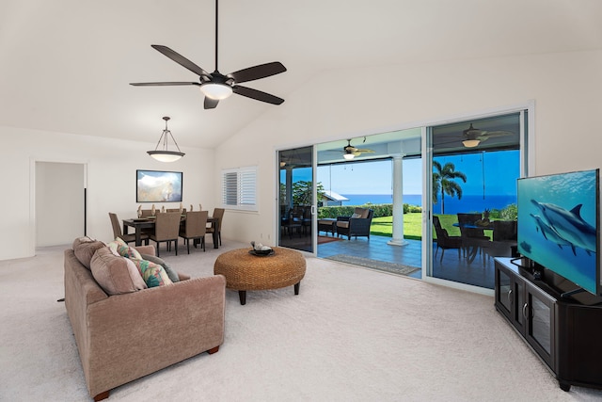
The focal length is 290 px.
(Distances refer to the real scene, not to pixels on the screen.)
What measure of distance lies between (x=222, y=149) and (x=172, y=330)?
21.6 feet

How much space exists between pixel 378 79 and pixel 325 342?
3.89m

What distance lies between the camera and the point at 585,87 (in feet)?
9.48

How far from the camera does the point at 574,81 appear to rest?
2.94 metres

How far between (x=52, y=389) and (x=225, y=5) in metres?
3.77

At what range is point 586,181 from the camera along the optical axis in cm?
186

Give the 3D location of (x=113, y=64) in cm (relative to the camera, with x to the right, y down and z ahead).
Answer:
(-272, -197, 416)

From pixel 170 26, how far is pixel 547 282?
4.71m

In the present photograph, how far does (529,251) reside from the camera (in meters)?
2.58

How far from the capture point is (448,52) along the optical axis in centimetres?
356

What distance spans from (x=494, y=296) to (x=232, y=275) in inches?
119

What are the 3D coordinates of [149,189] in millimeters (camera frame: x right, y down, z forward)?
(-3800, -282, 7195)

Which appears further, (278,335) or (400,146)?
(400,146)

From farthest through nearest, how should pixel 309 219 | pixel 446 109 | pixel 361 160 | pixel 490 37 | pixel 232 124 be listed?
pixel 361 160, pixel 232 124, pixel 309 219, pixel 446 109, pixel 490 37

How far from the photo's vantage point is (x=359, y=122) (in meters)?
4.79

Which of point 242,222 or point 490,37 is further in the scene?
point 242,222

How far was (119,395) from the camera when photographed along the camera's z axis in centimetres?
179

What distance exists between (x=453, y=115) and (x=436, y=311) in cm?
245

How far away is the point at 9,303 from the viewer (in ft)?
10.7

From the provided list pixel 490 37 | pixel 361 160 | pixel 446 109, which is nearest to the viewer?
pixel 490 37

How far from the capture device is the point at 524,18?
8.45ft

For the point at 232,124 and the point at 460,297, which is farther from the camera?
the point at 232,124

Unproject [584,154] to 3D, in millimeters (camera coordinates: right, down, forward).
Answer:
(2856, -464, 2896)
